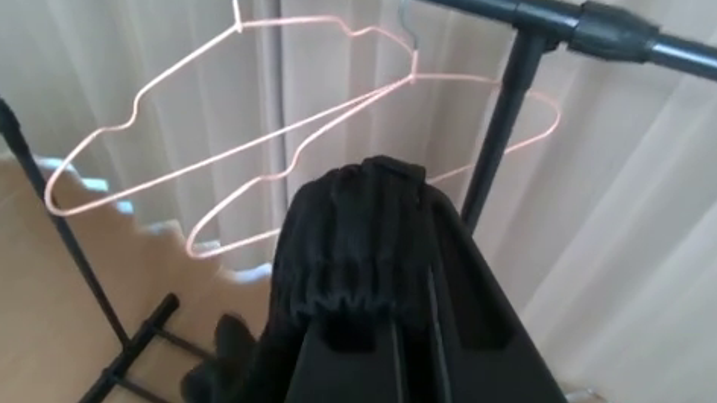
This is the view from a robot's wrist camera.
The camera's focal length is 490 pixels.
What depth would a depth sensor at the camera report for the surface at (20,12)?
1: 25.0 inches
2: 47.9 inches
2
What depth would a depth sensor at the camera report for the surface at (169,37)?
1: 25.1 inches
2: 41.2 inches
2
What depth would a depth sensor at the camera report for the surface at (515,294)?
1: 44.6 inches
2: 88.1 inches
1
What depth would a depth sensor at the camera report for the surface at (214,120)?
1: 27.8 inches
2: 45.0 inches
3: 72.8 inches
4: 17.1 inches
2
